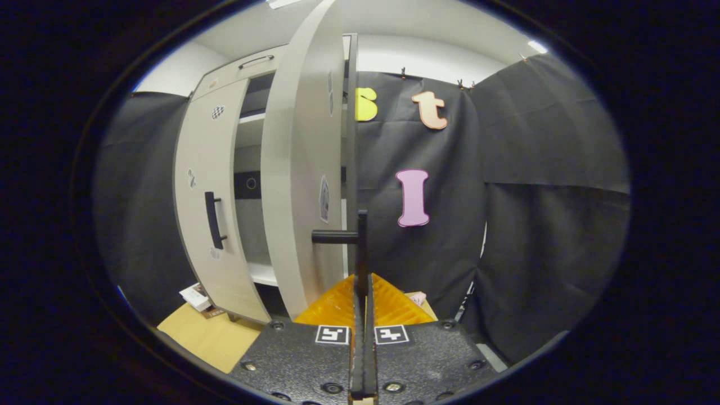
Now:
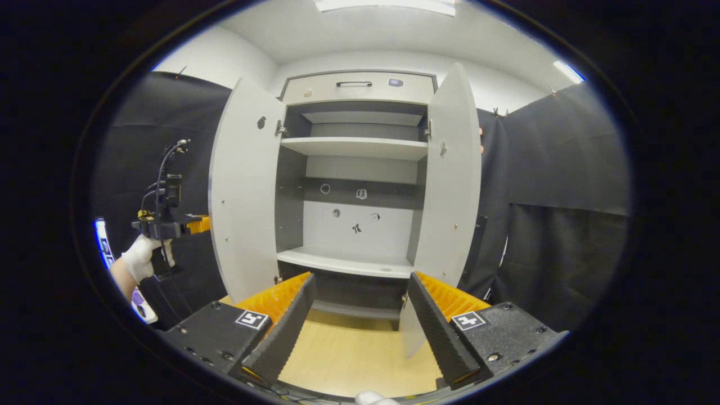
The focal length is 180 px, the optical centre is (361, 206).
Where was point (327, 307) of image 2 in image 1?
hidden
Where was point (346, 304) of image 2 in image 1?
hidden
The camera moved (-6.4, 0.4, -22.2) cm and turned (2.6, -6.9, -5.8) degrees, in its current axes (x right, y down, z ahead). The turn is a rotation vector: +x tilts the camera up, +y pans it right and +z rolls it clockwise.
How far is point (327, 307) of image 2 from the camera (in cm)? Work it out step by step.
Same point in image 1: hidden, so can't triangulate
Estimated depth ≈ 64.1 cm
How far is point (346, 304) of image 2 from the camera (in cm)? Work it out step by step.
Same point in image 1: hidden, so can't triangulate
Estimated depth ≈ 66.2 cm
